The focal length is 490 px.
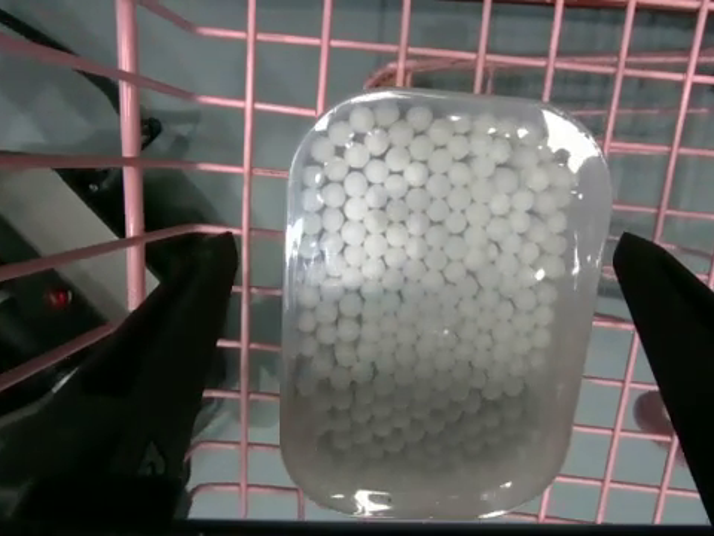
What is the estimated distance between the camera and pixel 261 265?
2.754ft

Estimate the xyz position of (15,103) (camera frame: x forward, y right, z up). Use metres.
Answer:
(0.808, -0.546, 0.263)

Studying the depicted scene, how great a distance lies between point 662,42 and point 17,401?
100.8 centimetres

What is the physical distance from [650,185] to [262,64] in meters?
0.620

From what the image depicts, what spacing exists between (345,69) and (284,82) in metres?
0.097

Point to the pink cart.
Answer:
(130,121)

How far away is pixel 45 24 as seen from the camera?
77.0 centimetres

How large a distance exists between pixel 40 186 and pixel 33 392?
27.9cm

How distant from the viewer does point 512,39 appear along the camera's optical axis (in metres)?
0.709

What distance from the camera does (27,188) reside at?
61.4 cm

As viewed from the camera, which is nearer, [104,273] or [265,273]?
[104,273]

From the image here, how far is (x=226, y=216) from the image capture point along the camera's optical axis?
82.3 cm

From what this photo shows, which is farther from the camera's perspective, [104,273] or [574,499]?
[574,499]

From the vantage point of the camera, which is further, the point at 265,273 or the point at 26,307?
the point at 265,273

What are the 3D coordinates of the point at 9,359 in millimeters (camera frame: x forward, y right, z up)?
(698, -479, -126)

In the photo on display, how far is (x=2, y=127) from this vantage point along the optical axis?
2.689 ft

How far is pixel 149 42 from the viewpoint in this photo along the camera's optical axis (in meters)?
0.775

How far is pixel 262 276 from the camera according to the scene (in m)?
0.840
